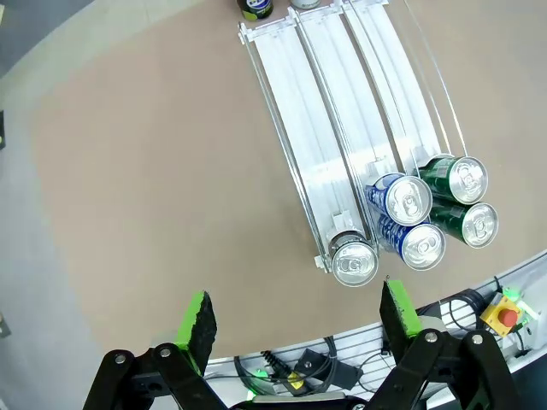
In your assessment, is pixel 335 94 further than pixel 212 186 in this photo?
No

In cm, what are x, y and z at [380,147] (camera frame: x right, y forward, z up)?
(15.6, 42.3, 8.9)

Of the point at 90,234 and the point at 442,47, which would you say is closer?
the point at 442,47

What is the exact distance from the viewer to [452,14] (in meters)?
0.382

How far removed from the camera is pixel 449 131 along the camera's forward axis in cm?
41.3

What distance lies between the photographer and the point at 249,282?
1.582ft

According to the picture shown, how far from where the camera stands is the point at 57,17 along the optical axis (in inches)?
18.59

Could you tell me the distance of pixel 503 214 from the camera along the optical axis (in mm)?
418

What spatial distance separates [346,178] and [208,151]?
8.31 inches

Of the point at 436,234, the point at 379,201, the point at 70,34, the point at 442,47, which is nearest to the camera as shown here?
the point at 436,234

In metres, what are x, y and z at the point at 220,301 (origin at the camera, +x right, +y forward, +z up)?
(-0.088, 0.493, -0.155)

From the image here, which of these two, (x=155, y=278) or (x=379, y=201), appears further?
(x=155, y=278)

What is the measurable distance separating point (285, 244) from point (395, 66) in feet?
1.050

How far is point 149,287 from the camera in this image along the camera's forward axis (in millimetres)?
506

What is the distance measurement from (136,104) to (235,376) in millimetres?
614

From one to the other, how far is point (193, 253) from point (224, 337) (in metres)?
0.159

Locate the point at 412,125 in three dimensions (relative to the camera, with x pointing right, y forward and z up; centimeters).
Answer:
(20.5, 41.3, 12.2)

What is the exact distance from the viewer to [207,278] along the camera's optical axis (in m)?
0.490

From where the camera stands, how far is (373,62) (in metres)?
0.408

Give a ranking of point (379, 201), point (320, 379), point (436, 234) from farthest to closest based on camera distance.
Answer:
point (320, 379), point (379, 201), point (436, 234)

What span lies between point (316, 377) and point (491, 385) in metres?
0.651

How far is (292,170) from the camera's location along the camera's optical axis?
448mm

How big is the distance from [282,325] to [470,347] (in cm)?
43.4
